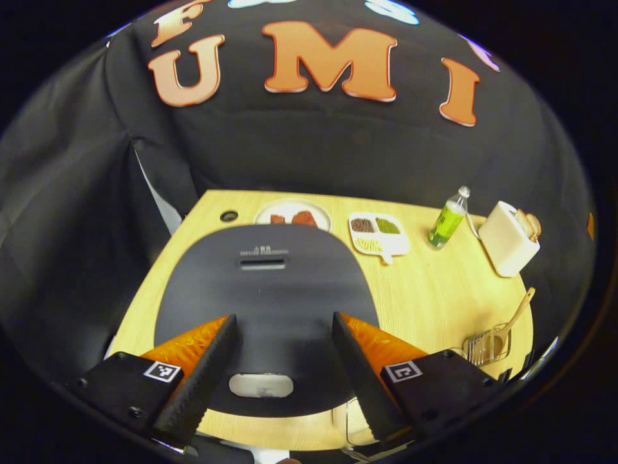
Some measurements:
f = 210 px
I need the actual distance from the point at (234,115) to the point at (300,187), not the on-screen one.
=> 36.3 cm
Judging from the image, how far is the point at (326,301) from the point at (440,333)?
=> 35.3 cm
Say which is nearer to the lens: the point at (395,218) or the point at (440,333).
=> the point at (440,333)
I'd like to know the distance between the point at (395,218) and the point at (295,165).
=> 37.2 cm
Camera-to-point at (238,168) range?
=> 68.0 cm
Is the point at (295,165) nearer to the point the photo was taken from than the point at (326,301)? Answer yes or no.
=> no
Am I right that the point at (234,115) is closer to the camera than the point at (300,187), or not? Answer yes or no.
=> yes
